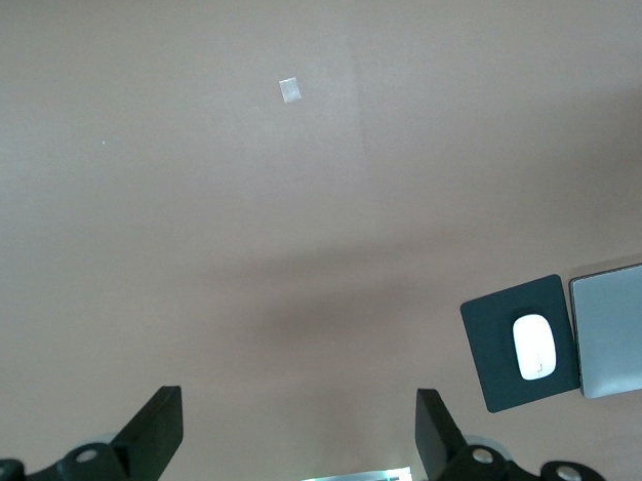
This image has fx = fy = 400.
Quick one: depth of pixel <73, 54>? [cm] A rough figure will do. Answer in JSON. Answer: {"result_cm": 55}
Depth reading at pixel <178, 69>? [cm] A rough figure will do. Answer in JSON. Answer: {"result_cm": 56}
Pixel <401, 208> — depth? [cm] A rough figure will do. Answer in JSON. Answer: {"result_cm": 59}
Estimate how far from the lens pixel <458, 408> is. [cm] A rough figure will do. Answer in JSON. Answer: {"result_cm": 66}
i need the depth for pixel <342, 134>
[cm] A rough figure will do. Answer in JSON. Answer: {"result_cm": 57}
